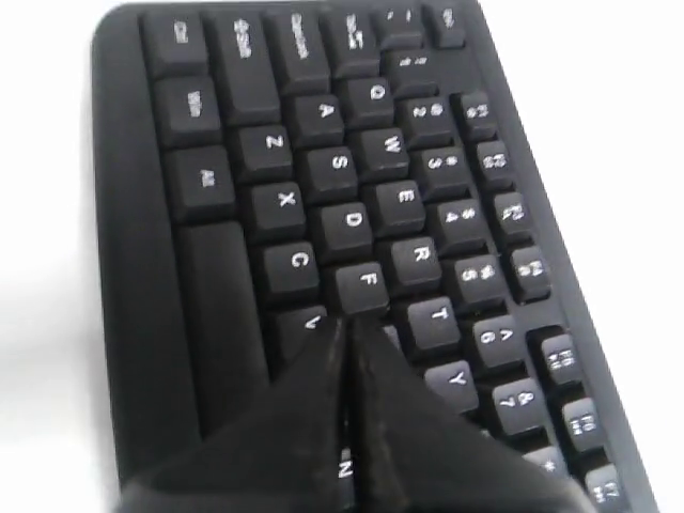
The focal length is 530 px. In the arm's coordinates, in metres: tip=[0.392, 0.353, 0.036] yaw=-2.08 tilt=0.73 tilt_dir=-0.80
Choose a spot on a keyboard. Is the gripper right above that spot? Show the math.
Keyboard: at (307, 160)
Where the gripper would land: (322, 388)
Offset right in the image: about -0.008 m
Offset up in the image: about 0.067 m
Image right, in the arm's axes = (cos(yaw), sin(yaw)) = (cos(-2.08), sin(-2.08)) = (-0.487, -0.873)
Image up, in the arm's axes = (-sin(yaw), cos(yaw)) = (0.873, -0.487)
Move = offset right * image right + offset up * image up = -0.008 * (-0.487, -0.873) + 0.067 * (0.873, -0.487) = (0.062, -0.026) m
Goal = tip + move = (0.392, 0.353) + (0.062, -0.026) = (0.454, 0.327) m
Length of the move = sqrt(0.062^2 + (-0.026)^2) = 0.067 m
Lined up (within 0.02 m)? 0.067 >= 0.02, so no
